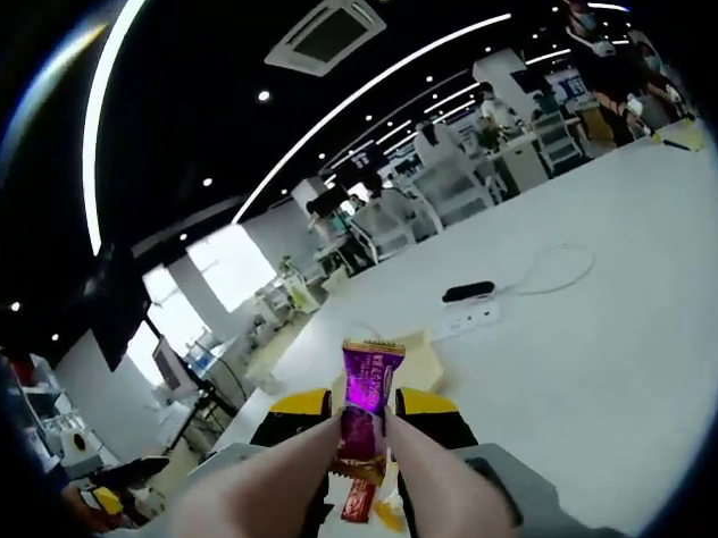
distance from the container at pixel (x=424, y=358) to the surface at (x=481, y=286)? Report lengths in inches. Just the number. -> 7.0
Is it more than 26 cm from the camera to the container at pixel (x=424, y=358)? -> Yes.
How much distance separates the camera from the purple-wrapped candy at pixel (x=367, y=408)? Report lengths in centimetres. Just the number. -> 10.6
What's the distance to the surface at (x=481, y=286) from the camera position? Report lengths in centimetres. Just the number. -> 41.8
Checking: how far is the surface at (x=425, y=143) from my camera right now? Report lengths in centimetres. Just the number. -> 190.5
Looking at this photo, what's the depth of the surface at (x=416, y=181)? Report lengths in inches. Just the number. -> 63.0
